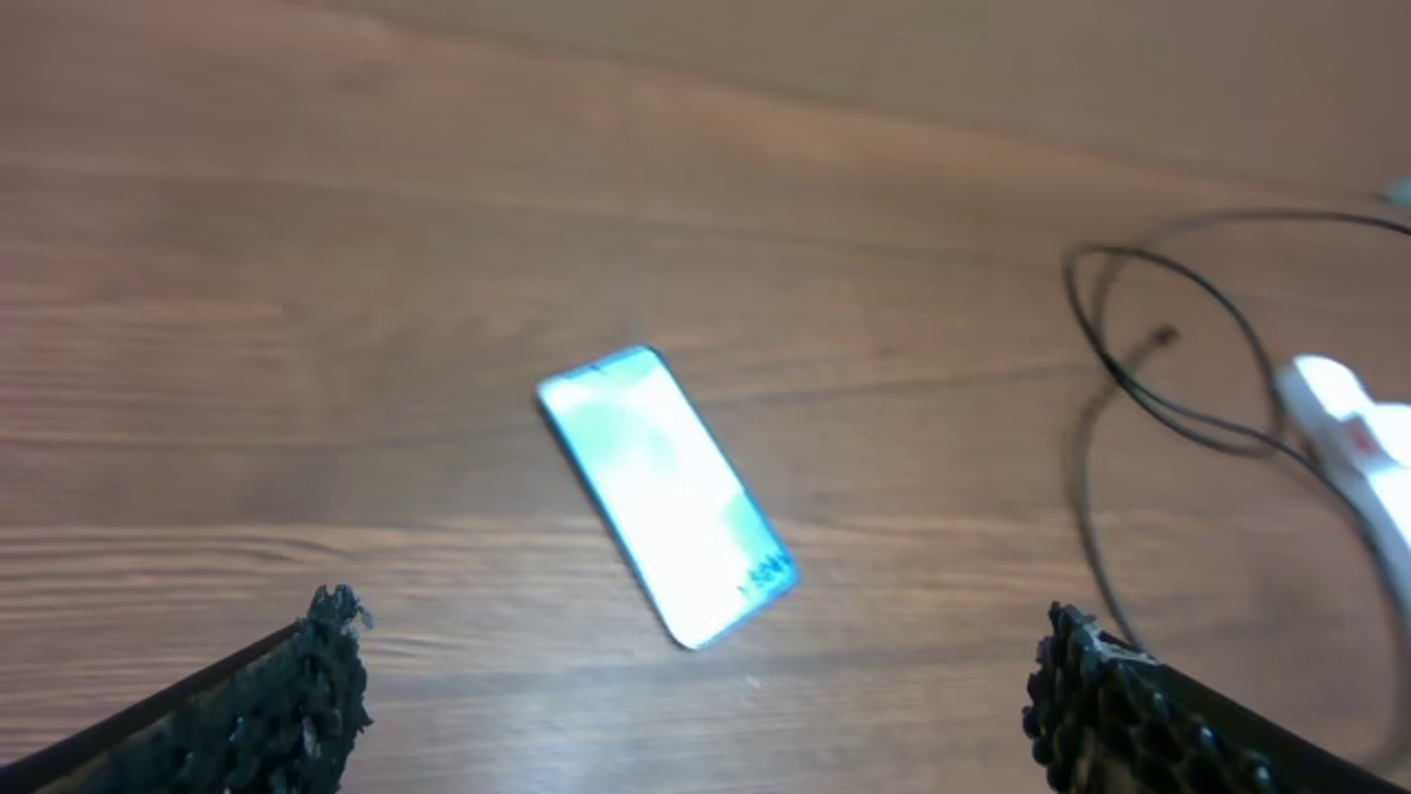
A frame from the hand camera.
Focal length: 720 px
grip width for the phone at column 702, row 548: 0.07 metres.
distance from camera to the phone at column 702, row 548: 0.37 metres.
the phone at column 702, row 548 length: 0.16 metres.
